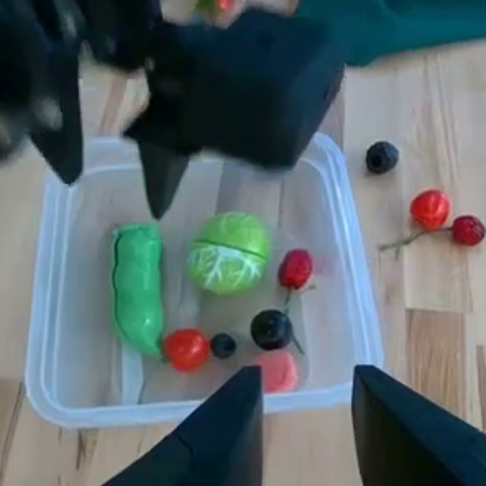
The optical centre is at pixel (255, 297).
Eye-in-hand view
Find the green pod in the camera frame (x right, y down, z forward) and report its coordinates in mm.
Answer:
-78, -36, 328
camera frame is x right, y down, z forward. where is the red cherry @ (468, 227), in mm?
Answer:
138, -47, 355
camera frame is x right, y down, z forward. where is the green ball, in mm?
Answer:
-18, -30, 309
